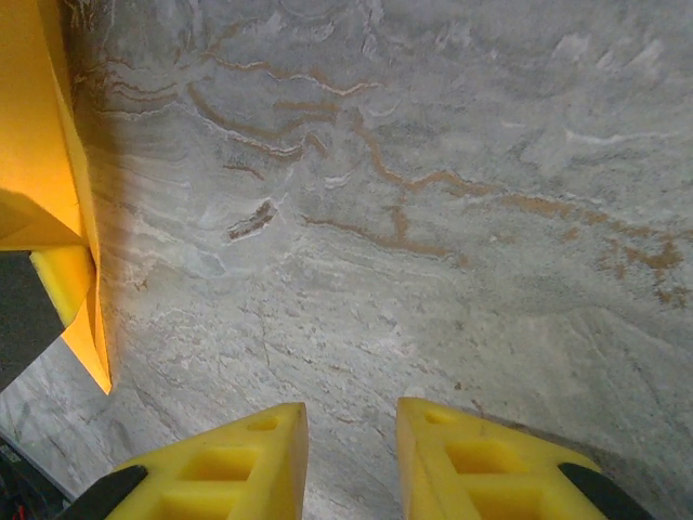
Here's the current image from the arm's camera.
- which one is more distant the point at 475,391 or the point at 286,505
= point at 475,391
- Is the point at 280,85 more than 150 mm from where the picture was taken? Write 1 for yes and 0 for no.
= 0
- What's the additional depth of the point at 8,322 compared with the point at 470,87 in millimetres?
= 75
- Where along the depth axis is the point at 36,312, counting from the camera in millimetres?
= 168
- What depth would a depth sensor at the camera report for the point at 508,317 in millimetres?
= 90
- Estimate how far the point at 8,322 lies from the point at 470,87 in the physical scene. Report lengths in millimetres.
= 182
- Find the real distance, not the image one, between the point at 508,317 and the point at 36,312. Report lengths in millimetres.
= 178
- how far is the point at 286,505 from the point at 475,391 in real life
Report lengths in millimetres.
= 51
